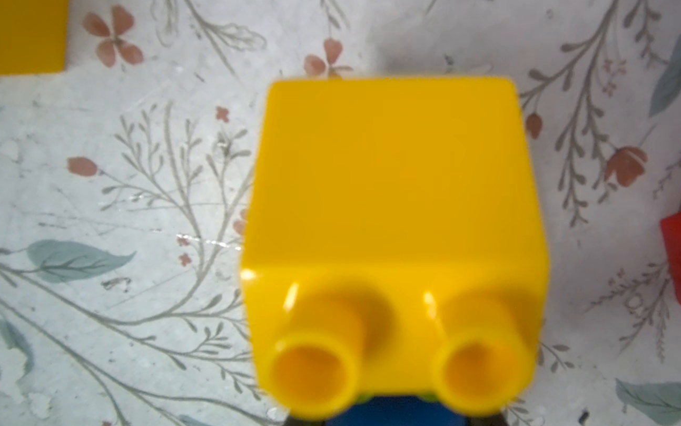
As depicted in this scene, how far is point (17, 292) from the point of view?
133mm

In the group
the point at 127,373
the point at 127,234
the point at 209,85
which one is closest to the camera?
the point at 209,85

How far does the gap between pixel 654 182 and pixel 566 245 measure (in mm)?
30

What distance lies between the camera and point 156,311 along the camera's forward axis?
129 millimetres

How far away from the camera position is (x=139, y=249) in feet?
0.40

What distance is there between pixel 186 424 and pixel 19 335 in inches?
2.41

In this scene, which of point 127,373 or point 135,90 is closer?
point 135,90

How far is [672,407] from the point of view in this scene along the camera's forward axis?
11.9 centimetres

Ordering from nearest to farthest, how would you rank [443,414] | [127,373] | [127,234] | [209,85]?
[443,414]
[209,85]
[127,234]
[127,373]

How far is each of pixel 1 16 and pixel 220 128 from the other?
0.149 feet

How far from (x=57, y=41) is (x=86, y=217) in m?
0.05

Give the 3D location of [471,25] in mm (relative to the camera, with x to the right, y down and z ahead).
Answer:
(34, -45, 84)

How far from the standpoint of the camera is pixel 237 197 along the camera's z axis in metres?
0.11

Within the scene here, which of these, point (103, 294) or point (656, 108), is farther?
point (103, 294)

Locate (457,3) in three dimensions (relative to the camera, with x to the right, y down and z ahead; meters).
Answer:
(0.030, -0.049, 0.083)

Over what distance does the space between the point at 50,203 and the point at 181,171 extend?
41mm

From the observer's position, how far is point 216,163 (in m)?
0.11

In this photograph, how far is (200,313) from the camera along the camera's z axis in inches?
5.02

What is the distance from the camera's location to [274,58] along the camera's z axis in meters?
0.09

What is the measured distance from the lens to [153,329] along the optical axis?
13.2cm

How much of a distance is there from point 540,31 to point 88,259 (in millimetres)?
146

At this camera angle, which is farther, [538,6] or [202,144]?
[202,144]

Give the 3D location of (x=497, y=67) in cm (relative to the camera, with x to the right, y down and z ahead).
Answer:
(4.2, -3.6, 8.7)
